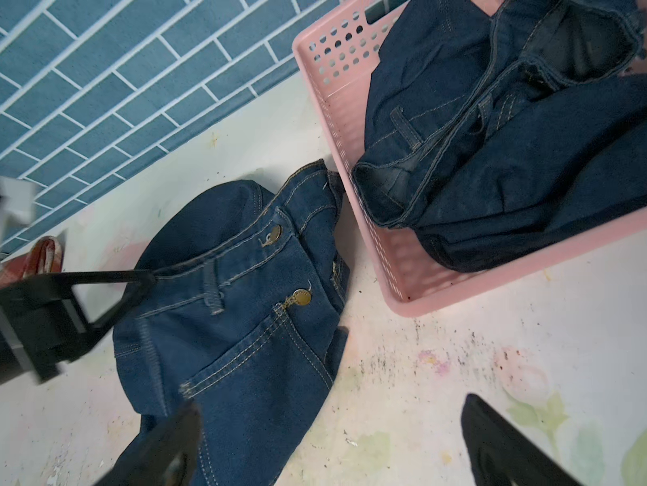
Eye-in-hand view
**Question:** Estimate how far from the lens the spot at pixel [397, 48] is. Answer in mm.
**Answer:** 334 mm

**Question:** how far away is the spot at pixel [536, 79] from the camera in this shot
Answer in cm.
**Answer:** 23.7 cm

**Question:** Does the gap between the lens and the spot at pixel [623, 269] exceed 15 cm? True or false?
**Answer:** true

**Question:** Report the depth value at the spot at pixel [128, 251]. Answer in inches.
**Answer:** 19.0 in

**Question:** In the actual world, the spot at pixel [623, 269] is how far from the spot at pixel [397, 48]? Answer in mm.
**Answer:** 306 mm

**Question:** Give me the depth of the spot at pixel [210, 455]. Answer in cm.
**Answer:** 22.9 cm

